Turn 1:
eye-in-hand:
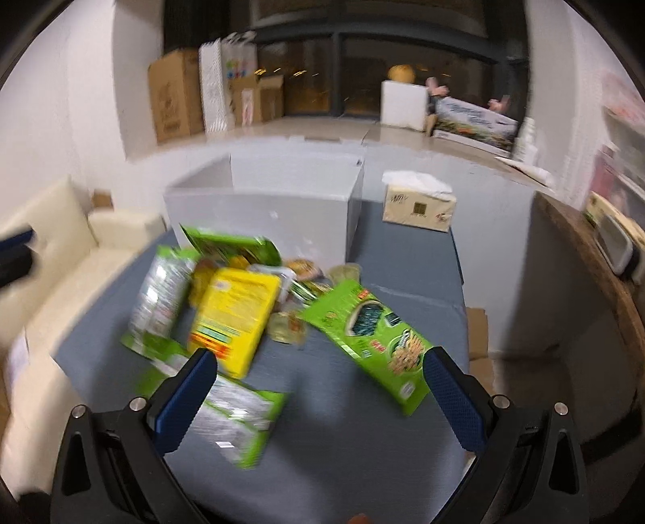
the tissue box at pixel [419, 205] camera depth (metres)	0.414
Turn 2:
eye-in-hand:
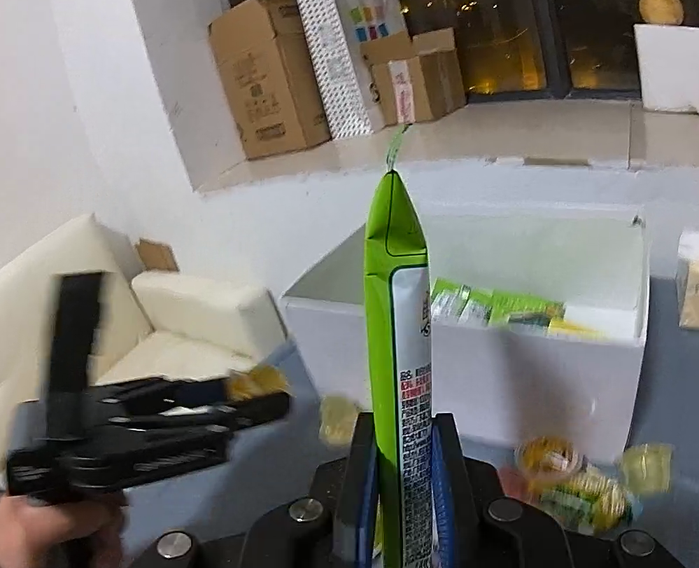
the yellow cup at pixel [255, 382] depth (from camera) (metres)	0.278
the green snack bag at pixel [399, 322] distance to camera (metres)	0.094
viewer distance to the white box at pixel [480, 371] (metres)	0.277
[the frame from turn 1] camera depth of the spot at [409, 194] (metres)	0.405
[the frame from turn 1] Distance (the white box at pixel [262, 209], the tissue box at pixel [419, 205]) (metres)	0.285
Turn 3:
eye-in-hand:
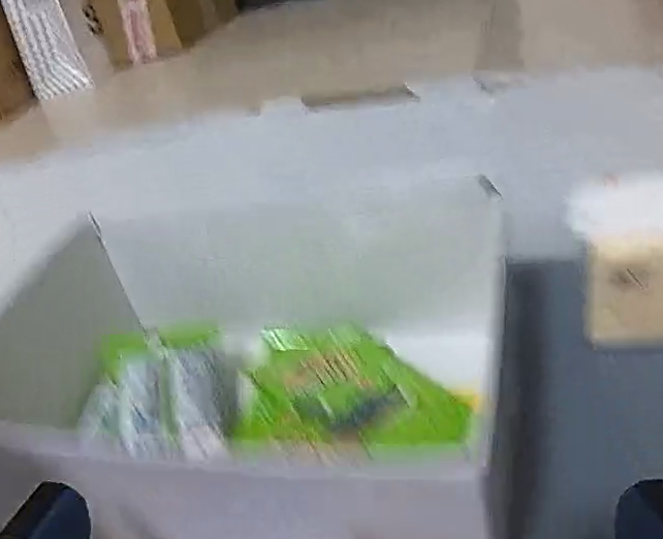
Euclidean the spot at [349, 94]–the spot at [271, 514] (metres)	0.352
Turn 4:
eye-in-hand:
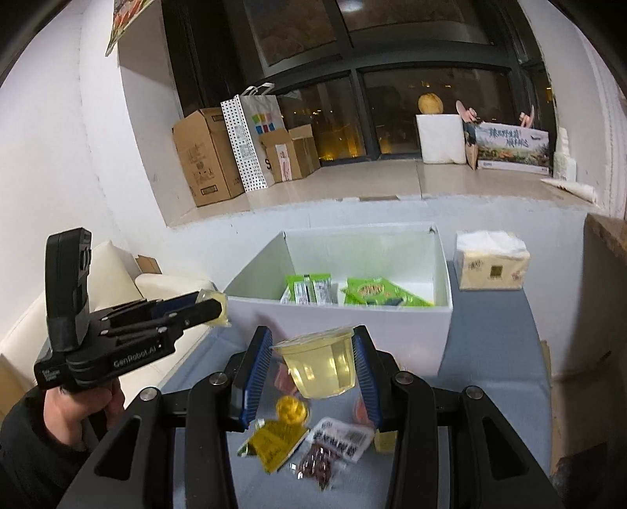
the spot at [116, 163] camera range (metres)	0.759
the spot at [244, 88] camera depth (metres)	1.018
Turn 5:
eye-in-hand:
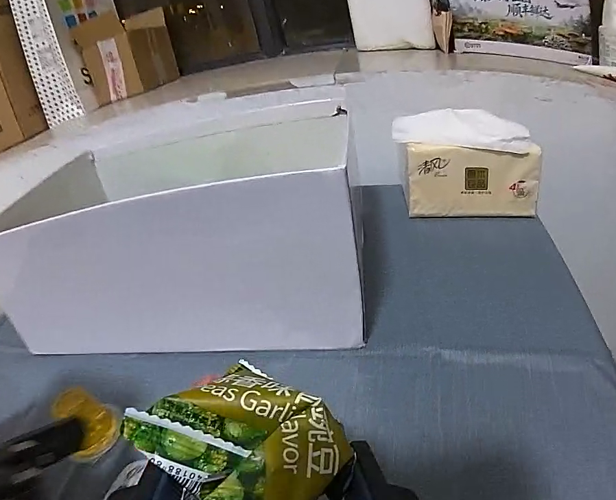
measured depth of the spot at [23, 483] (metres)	0.116
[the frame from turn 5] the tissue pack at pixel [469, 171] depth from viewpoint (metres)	0.372
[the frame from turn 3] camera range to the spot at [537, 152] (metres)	0.464
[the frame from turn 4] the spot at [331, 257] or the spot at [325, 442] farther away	spot at [331, 257]
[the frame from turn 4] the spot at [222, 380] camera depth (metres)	0.073
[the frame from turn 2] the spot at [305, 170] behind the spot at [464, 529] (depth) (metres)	0.715
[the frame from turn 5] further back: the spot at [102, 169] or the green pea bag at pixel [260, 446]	spot at [102, 169]
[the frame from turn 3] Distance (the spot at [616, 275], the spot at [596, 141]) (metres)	0.155
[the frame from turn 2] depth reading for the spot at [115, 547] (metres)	0.193
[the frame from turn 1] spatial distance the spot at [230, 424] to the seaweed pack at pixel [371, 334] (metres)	0.159
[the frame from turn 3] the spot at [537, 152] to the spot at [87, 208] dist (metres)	0.435
